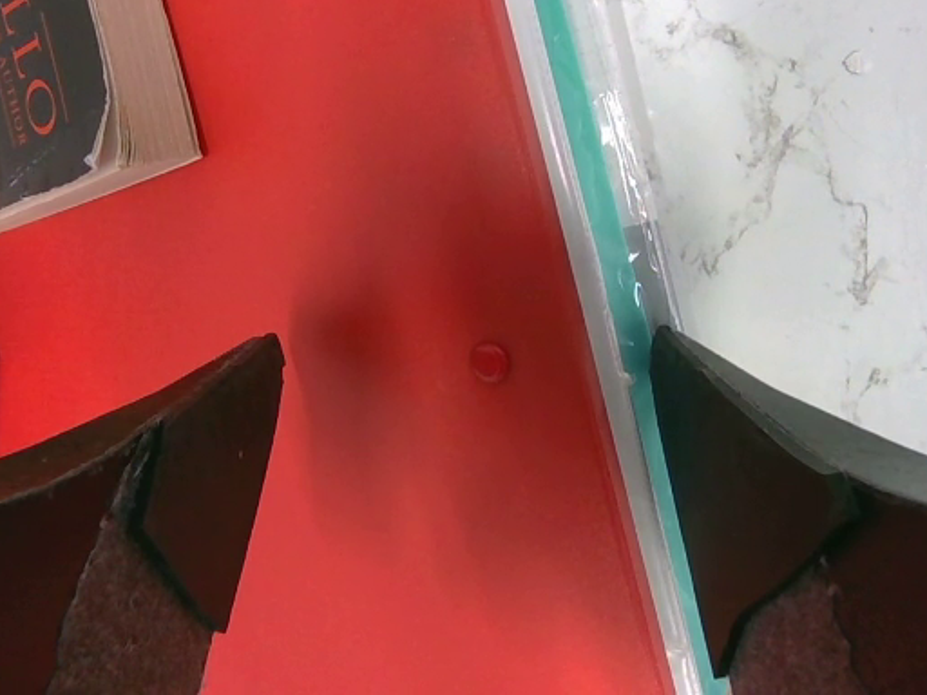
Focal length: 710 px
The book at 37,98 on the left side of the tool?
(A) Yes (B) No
A
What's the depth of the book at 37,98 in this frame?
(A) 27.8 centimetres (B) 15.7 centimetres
B
